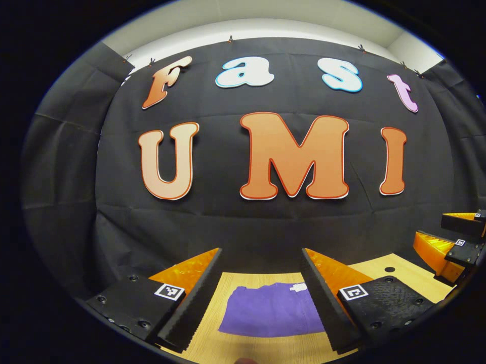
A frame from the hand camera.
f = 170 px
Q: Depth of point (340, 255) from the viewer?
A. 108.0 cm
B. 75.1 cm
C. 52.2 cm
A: C.
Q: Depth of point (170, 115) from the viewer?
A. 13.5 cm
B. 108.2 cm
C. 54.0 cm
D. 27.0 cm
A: C.
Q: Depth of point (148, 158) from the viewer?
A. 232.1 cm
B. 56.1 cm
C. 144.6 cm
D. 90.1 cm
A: B.
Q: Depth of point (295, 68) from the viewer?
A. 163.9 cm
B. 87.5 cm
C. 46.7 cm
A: C.
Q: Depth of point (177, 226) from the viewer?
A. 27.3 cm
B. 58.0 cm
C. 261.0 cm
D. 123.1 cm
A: B.
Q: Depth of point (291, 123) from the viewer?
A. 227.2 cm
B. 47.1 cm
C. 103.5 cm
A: B.
